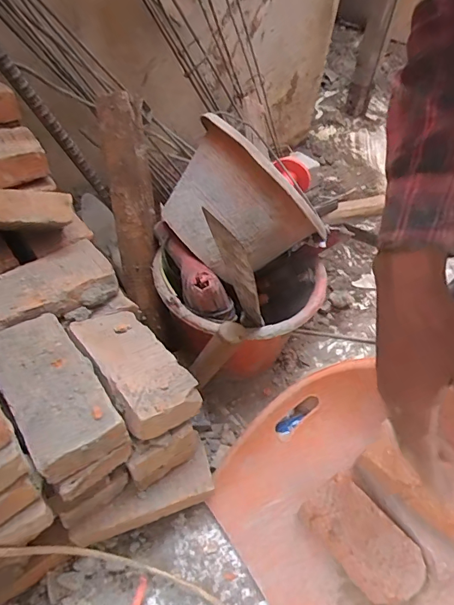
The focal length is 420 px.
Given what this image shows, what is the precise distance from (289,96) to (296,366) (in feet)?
2.926

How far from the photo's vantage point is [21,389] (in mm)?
445

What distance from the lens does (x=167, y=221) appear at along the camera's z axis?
634 millimetres

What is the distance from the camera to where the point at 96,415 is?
424 mm

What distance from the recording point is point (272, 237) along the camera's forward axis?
595 millimetres

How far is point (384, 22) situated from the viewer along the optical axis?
4.894ft

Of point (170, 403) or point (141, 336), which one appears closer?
point (170, 403)

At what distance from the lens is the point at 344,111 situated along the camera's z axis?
169.3 centimetres

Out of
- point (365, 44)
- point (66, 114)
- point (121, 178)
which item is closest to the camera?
point (121, 178)

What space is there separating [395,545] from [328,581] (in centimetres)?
10.3

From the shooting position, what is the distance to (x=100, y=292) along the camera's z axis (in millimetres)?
572

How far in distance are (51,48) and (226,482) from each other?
0.740 meters

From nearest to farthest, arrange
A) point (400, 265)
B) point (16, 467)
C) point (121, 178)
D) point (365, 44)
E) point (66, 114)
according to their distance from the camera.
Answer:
point (400, 265) → point (16, 467) → point (121, 178) → point (66, 114) → point (365, 44)

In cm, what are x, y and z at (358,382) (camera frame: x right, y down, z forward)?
(21.3, 13.0, 67.7)

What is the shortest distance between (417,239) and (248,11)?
3.249ft

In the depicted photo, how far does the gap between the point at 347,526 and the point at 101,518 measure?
0.326m

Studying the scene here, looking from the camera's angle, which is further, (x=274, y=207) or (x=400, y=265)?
(x=274, y=207)

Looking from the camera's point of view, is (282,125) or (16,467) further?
(282,125)

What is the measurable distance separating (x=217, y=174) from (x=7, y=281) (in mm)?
316

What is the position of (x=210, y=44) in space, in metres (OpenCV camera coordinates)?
(-0.038, -0.614, 0.997)

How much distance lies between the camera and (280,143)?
1374mm

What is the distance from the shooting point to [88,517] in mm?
516

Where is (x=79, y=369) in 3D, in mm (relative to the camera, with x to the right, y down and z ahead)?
(-164, 75, 464)
